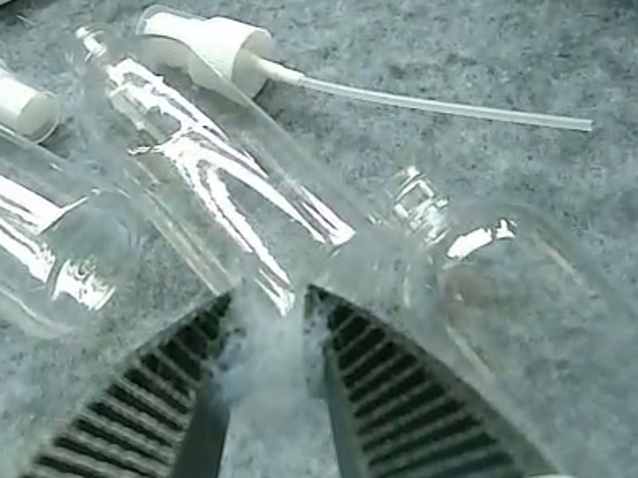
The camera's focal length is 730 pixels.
Between pixel (309, 57) and pixel (633, 351), the one that comes first in depth is pixel (633, 351).
For pixel (315, 0) versus pixel (243, 222), the deeper object is pixel (315, 0).
The distance between the lens and pixel (205, 128) is twenty-two centimetres.
The camera sees pixel (281, 33) at a depth of twenty-four centimetres.
Along the camera's viewing axis, pixel (79, 71) is twenty-four centimetres out.
Between pixel (633, 351) and pixel (243, 222), the distance is ten centimetres.
